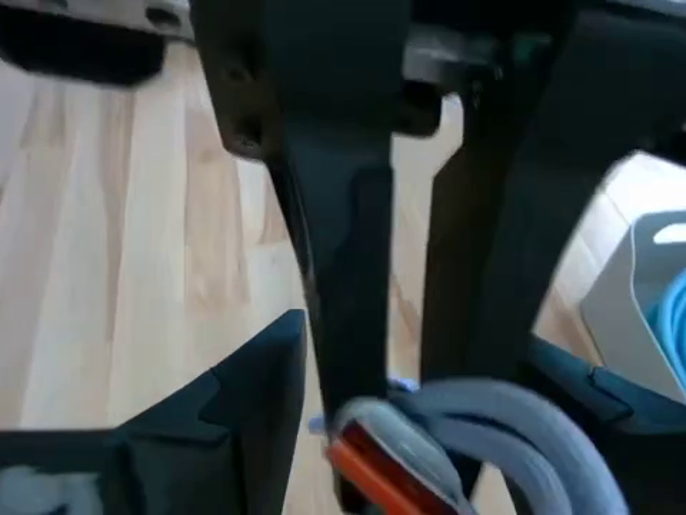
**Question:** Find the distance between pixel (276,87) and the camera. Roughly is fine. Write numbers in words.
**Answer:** six centimetres

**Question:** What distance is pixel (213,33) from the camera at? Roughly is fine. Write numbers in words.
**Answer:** seven centimetres

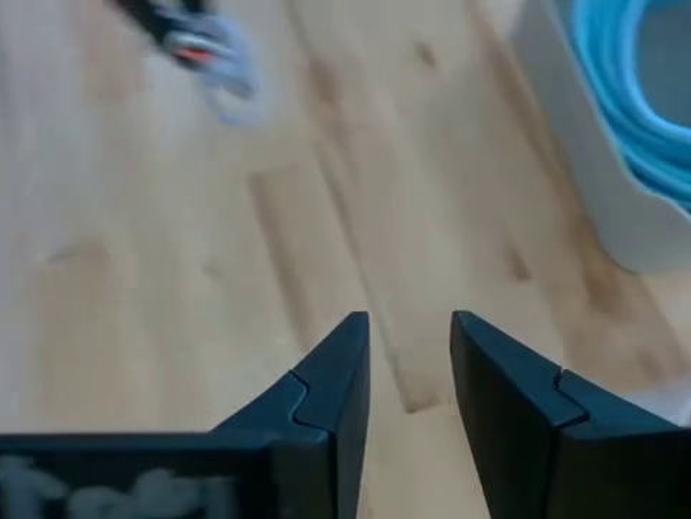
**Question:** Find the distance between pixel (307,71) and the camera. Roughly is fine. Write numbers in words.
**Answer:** thirty centimetres

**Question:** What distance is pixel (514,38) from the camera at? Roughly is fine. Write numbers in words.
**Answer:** twenty-nine centimetres

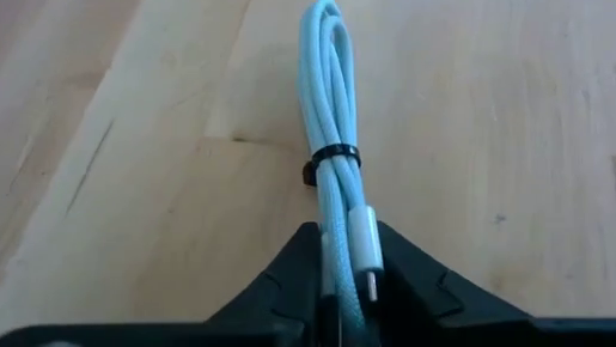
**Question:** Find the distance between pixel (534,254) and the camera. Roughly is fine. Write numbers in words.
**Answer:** eleven centimetres

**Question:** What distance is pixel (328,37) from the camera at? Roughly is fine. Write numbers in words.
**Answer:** twelve centimetres

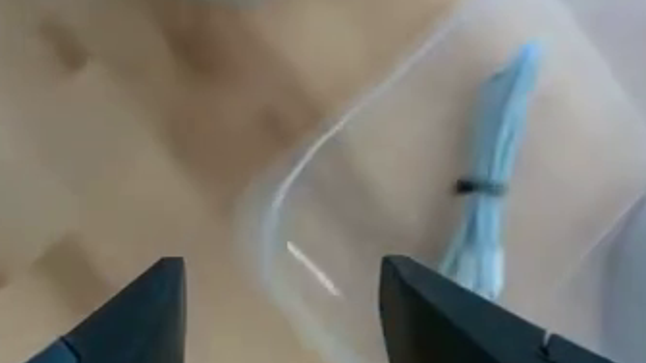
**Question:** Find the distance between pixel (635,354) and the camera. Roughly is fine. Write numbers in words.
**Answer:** twenty-eight centimetres

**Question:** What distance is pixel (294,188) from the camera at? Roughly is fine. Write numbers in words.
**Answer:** twenty-four centimetres

